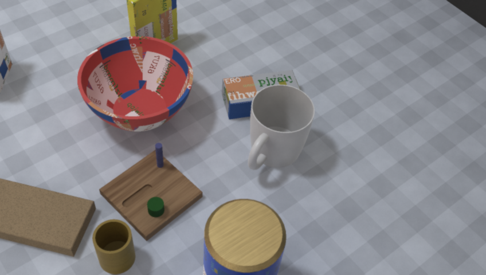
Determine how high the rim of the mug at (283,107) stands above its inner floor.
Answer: 7 cm
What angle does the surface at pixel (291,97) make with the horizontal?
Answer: 89°
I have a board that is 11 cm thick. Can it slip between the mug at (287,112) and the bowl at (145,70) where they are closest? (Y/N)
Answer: N
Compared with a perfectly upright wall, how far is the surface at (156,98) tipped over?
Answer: 90°
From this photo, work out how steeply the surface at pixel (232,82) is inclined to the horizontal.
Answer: 0°
